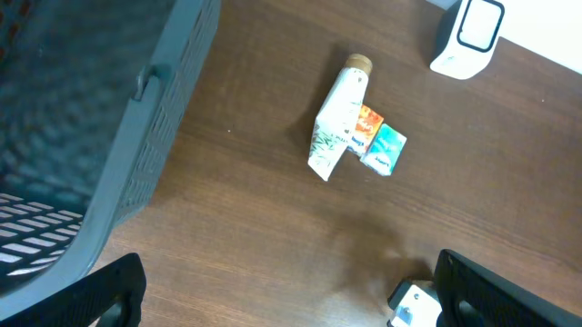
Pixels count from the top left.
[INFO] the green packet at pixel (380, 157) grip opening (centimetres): 5
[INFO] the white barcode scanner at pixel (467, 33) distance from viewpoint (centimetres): 51
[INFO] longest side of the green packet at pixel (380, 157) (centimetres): 8
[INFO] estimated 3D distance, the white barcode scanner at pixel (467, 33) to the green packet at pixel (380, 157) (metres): 0.27
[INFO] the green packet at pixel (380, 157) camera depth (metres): 0.49
